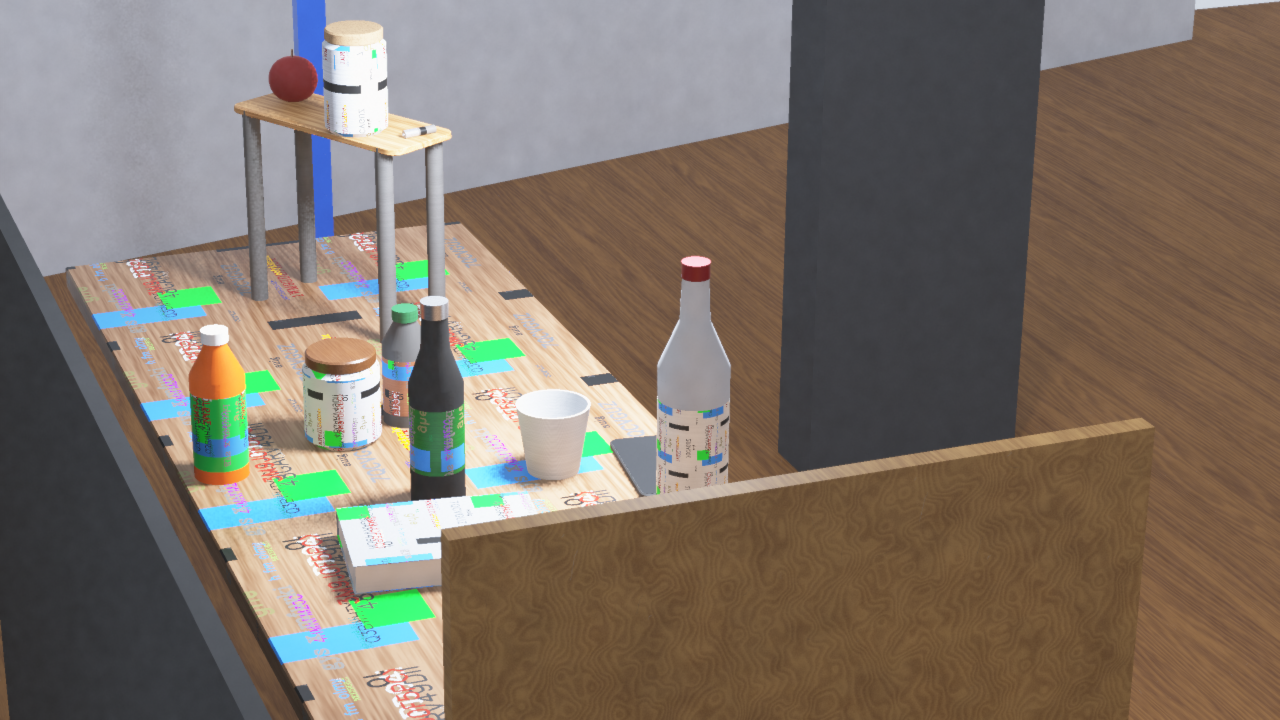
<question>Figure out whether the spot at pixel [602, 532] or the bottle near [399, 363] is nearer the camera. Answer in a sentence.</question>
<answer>When the bottle near [399, 363] and the spot at pixel [602, 532] are compared by distance to the camera, the closer is the spot at pixel [602, 532].</answer>
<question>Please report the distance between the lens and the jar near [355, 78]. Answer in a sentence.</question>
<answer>The estimated depth of the jar near [355, 78] from the camera is 3.16 m.</answer>
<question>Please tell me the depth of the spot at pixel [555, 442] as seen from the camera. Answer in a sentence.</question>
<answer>The camera sees the spot at pixel [555, 442] at a depth of 2.86 m.</answer>
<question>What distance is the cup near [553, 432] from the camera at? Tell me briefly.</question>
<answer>The depth of the cup near [553, 432] is 2.86 m.</answer>
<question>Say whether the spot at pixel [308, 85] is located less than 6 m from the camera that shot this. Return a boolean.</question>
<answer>True</answer>
